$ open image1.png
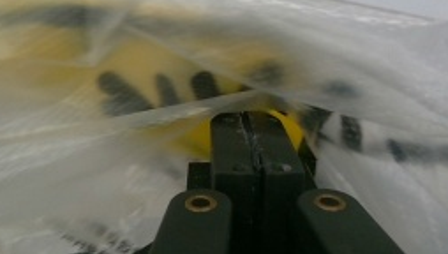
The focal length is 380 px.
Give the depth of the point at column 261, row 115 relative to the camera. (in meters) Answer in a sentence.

Seen from the camera, the point at column 261, row 115 lies at a depth of 0.106 m.

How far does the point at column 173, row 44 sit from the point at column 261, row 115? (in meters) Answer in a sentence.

The point at column 261, row 115 and the point at column 173, row 44 sit about 0.045 m from each other.

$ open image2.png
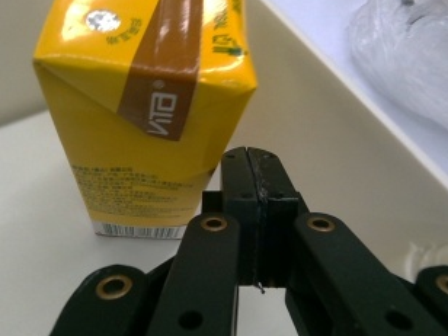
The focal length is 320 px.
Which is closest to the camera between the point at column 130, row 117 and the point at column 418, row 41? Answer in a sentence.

Of the point at column 130, row 117 and the point at column 418, row 41, the shallower in depth is the point at column 130, row 117.

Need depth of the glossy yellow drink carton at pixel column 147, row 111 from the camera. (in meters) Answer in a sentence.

Judging by eye, the glossy yellow drink carton at pixel column 147, row 111 is 0.064 m from the camera.

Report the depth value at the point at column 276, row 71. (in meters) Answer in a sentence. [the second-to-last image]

The distance between the lens and the point at column 276, row 71 is 0.125 m.

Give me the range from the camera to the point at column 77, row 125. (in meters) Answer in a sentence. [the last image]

The point at column 77, row 125 has a depth from the camera of 0.068 m.

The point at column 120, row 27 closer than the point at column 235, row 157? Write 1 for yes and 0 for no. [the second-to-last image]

0

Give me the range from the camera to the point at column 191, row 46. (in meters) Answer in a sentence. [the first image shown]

Relative to the camera, the point at column 191, row 46 sits at a depth of 0.130 m.

